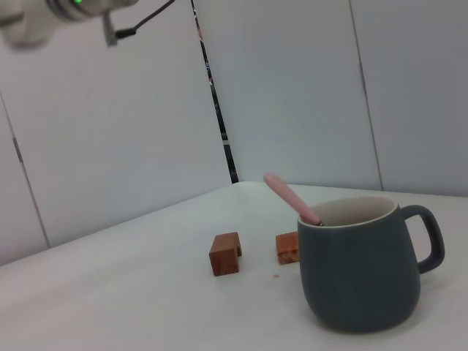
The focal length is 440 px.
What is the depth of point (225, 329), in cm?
39.4
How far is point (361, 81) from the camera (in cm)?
67.0
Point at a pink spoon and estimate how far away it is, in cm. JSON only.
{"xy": [308, 213], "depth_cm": 37.6}
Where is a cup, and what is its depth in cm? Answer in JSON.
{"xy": [361, 270], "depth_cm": 33.0}
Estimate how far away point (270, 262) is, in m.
0.52
